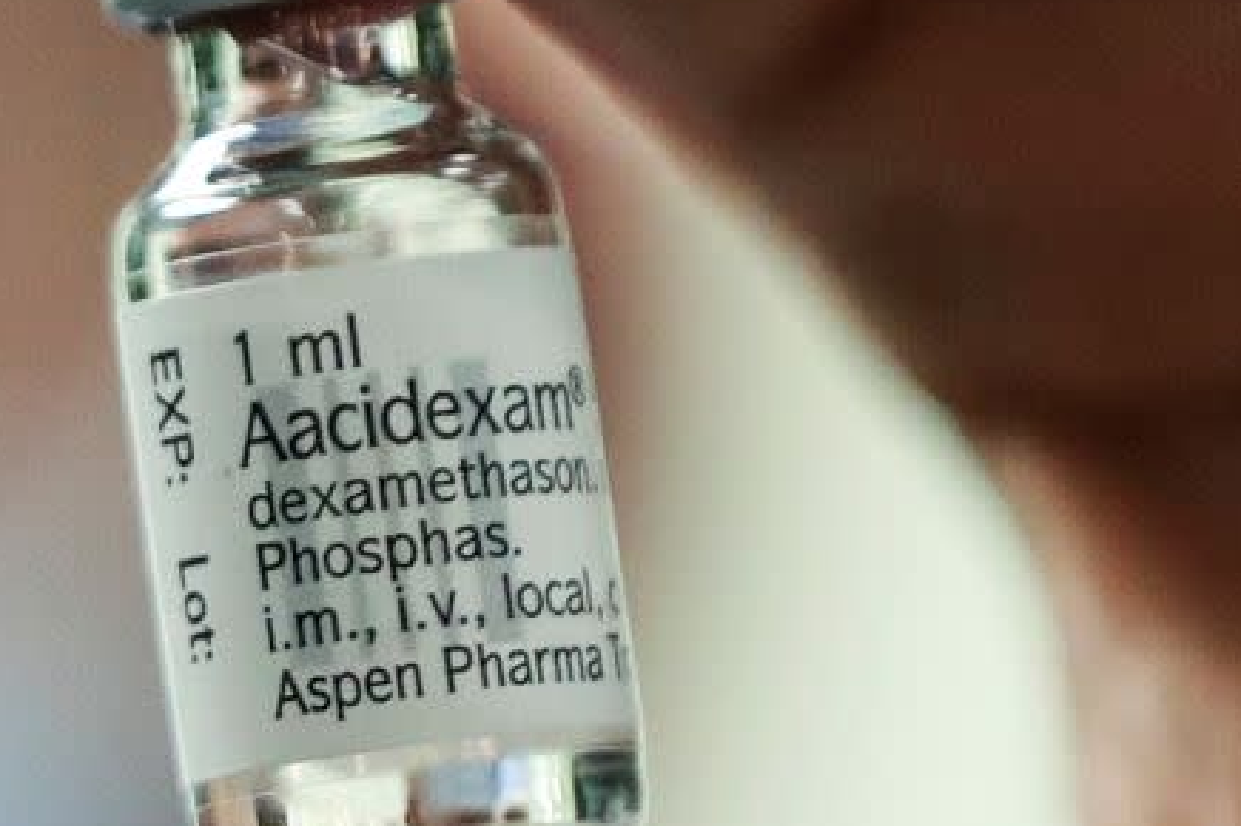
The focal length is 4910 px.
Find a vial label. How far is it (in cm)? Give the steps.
Position in the image: (379, 508)
Endpoints: (277, 274), (476, 736)
Size in pixels = √((476 - 277)² + (736 - 274)²) = 503 px
Actual size ≈ 1.7 cm
Depth = focal length × actual size / size in pixels = 4910 × 1.7 / 503 = 16.6 cm
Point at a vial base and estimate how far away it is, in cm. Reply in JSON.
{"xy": [422, 807], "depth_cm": 16.7}
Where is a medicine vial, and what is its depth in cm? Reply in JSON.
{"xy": [354, 357], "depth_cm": 16.2}
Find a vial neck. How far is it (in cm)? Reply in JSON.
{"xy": [314, 61], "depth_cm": 17.2}
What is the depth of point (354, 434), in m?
0.16
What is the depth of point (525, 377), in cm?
16.4
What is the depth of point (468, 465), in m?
0.16
